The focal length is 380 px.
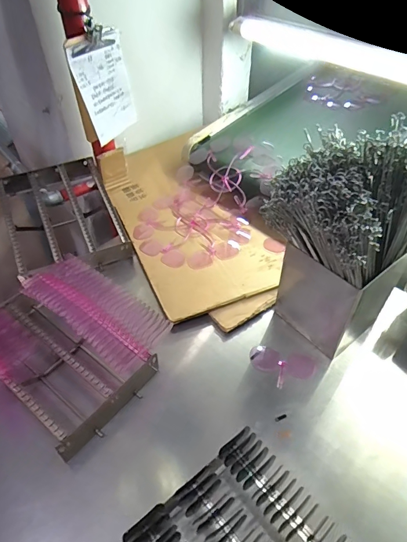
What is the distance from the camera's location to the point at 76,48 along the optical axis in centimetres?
77.4

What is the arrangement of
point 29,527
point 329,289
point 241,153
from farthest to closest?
point 241,153 > point 329,289 > point 29,527

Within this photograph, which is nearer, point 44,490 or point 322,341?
point 44,490

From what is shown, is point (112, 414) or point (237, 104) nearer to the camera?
point (112, 414)

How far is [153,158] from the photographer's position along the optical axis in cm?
108.4

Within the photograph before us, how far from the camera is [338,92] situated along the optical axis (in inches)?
46.38

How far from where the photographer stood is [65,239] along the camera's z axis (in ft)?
4.251

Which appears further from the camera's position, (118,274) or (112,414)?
(118,274)

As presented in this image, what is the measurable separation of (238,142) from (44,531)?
3.045ft

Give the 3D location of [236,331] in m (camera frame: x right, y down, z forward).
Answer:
(0.067, 0.123, 0.775)

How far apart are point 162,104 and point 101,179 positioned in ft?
0.997

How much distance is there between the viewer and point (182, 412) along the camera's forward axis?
81.7 cm

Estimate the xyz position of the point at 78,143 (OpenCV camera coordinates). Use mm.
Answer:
(-344, -350, 1047)

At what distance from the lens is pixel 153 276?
2.755 feet

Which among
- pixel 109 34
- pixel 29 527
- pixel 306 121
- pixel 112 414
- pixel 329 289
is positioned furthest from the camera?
pixel 306 121

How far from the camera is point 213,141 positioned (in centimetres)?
104.9

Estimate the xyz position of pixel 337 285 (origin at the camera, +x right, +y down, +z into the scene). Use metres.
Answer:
(0.247, 0.027, 0.702)

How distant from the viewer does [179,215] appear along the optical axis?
3.330ft

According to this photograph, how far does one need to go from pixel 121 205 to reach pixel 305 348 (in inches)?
24.72

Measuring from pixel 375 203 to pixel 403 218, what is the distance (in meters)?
0.074

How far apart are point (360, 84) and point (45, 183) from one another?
963 millimetres

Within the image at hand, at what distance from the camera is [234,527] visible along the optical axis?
0.462 meters

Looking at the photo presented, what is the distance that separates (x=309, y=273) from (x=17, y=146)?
54.18 inches
